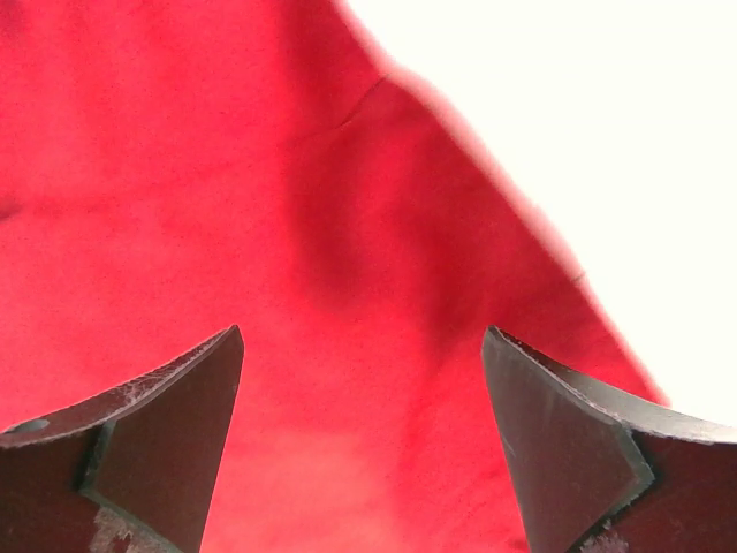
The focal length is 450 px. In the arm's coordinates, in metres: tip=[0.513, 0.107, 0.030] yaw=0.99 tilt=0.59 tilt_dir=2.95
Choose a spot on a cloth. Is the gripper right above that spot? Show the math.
Cloth: pixel (230, 206)
Spot straight below the gripper: (372, 320)
Error right in the picture ≈ -0.052 m
Error up in the picture ≈ 0.040 m
Picture right, in the arm's axes = (cos(yaw), sin(yaw)) = (cos(0.99), sin(0.99)) = (0.549, 0.836)
Picture up, in the arm's axes = (-sin(yaw), cos(yaw)) = (-0.836, 0.549)
Move = error right × picture right + error up × picture up = -0.052 × (0.549, 0.836) + 0.040 × (-0.836, 0.549) = (-0.062, -0.022) m
Target = tip + move = (0.513, 0.107) + (-0.062, -0.022) = (0.451, 0.085) m
Length of the move = √((-0.062)² + (-0.022)²) = 0.066 m
Lined up (within 0.02 m)? 0.066 ≥ 0.02, so no
